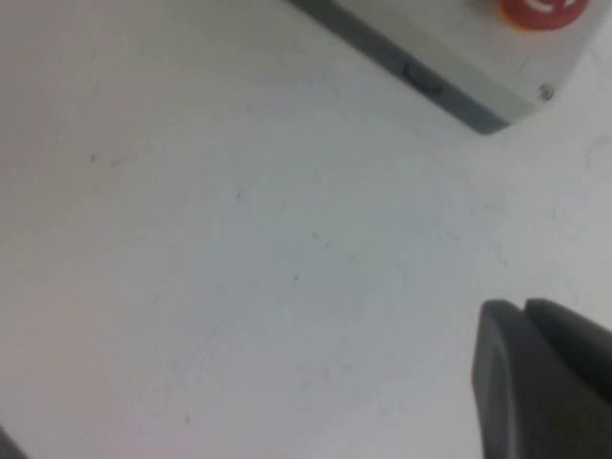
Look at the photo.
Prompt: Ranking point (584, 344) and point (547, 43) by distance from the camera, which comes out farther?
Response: point (547, 43)

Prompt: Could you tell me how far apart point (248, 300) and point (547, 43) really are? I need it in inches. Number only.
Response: 7.6

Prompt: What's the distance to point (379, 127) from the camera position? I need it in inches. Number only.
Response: 12.6

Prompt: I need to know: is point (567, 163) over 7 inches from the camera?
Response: yes

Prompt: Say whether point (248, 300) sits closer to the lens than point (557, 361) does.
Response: no

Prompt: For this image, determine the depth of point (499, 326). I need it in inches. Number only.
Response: 3.9

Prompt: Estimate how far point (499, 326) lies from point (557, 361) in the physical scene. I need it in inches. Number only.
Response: 0.7

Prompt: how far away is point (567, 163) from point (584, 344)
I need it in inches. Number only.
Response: 10.5

